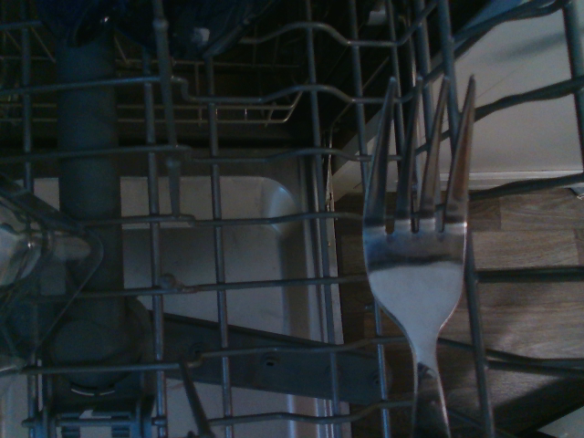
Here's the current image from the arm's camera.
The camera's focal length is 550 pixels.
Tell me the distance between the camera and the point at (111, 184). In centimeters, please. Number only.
25.1
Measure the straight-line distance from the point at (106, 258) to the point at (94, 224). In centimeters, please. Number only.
1.5
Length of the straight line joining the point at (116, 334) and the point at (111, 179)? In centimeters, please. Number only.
6.9
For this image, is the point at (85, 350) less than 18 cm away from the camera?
nope
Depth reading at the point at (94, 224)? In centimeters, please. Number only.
23.7
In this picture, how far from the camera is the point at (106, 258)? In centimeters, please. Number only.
24.0
